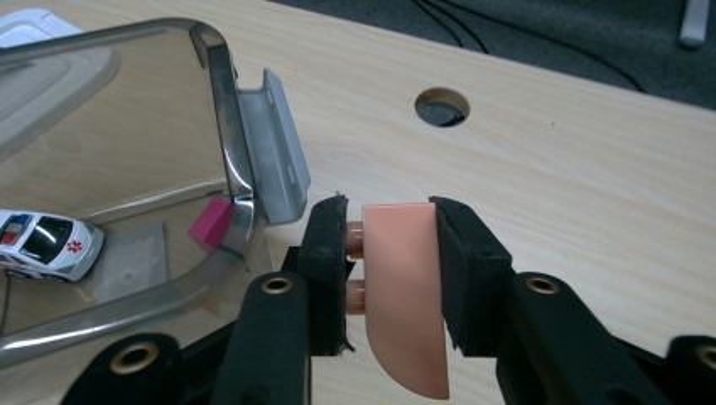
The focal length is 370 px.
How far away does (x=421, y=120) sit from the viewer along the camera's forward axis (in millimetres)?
325

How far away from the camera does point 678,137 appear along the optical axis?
0.31 meters

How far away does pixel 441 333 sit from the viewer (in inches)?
3.49

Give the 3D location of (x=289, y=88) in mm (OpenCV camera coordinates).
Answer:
(-65, -108, 350)

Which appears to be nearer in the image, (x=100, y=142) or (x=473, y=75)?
(x=100, y=142)

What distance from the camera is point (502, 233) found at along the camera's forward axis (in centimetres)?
27.0

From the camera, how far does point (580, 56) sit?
1.28m

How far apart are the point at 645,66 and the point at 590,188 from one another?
133.4cm

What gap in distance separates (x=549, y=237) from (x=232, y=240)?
230mm

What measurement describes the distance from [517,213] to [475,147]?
0.07 metres

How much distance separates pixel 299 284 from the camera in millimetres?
71

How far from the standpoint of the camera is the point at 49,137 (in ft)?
0.77

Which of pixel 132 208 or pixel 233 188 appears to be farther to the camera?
pixel 132 208

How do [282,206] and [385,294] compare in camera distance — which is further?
[282,206]

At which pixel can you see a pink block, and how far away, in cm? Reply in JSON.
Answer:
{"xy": [402, 287], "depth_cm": 9.1}

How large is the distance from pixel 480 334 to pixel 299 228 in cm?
21.0

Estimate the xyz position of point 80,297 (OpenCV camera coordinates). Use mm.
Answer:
(-192, 66, 252)

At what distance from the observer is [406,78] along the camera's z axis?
0.35m
